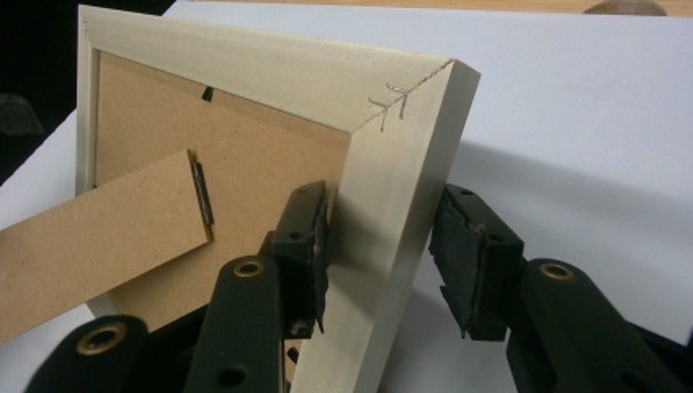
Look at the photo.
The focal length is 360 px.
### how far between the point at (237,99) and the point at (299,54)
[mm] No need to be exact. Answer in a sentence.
It comes to 47 mm.

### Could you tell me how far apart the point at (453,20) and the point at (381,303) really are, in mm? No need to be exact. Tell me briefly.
Looks like 261 mm.

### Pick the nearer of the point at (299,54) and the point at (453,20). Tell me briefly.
Should be the point at (299,54).

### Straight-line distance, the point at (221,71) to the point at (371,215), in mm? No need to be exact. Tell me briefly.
Estimated: 87 mm.

